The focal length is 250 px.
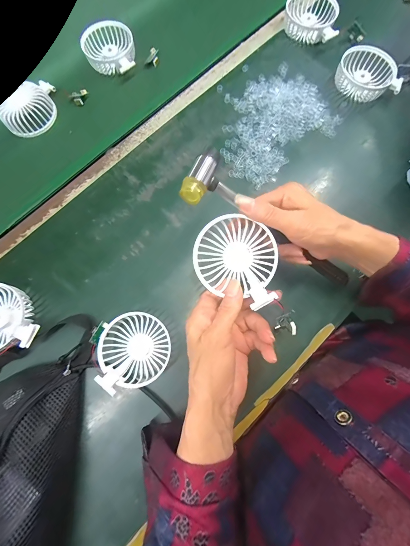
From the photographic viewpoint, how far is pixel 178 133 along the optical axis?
1.351 feet

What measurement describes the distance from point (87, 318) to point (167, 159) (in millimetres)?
272

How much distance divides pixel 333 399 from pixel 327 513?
0.091 metres

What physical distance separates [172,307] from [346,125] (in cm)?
40.9

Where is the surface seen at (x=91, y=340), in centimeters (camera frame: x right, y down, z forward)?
(-14.6, 8.7, 32.1)

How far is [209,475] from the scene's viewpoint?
0.221 m

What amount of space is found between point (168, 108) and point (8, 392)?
0.480 metres

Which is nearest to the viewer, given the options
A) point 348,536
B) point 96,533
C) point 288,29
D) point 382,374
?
point 348,536

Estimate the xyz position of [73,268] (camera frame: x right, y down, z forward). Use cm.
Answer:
(-19.3, -0.7, 36.6)

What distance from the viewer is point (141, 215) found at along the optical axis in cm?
38.1

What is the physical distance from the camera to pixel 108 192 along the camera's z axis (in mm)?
387

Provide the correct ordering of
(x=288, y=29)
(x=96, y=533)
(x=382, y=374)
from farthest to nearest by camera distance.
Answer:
(x=288, y=29) > (x=96, y=533) > (x=382, y=374)

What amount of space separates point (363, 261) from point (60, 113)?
55.3 centimetres

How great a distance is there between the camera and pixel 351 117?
16.12 inches

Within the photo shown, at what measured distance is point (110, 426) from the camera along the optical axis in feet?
1.056

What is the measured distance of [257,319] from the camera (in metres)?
0.265

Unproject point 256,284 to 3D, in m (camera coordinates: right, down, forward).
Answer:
(0.059, 0.013, 0.285)

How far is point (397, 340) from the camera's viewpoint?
30.2 cm

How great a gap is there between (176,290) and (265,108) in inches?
13.24

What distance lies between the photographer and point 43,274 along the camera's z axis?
0.363 m

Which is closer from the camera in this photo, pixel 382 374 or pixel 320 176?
pixel 382 374

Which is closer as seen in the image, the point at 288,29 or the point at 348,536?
the point at 348,536

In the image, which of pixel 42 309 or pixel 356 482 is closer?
pixel 356 482
